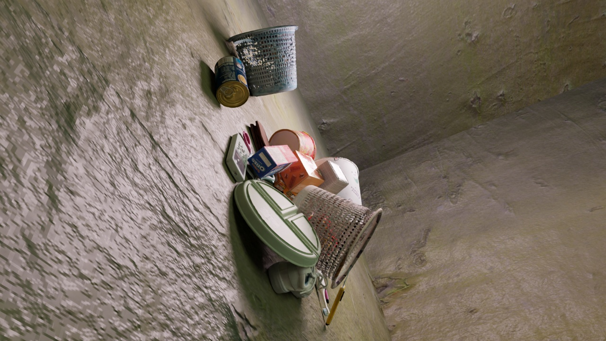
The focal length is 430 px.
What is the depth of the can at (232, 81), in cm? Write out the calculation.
Edge pixels: (230, 55), (233, 107)
Actual size parallel to the image plane: about 12.4 cm
Size in pixels = sqrt((233 - 230)^2 + (107 - 55)^2) = 52 px
Distance = focal length * actual size / size in pixels = 430 * 12.4 / 52 = 102.5 cm
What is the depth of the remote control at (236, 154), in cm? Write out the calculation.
Edge pixels: (242, 137), (233, 177)
Actual size parallel to the image plane: about 9.1 cm
Size in pixels = sqrt((242 - 233)^2 + (177 - 137)^2) = 41 px
Distance = focal length * actual size / size in pixels = 430 * 9.1 / 41 = 95.4 cm
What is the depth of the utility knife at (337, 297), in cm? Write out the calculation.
Edge pixels: (347, 276), (326, 325)
Actual size parallel to the image plane: about 13.9 cm
Size in pixels = sqrt((347 - 326)^2 + (325 - 276)^2) = 53 px
Distance = focal length * actual size / size in pixels = 430 * 13.9 / 53 = 112.8 cm
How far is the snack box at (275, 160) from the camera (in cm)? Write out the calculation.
Edge pixels: (253, 172), (290, 149)
Actual size parallel to the image plane: about 11.0 cm
Size in pixels = sqrt((290 - 253)^2 + (172 - 149)^2) = 44 px
Distance = focal length * actual size / size in pixels = 430 * 11.0 / 44 = 107.5 cm
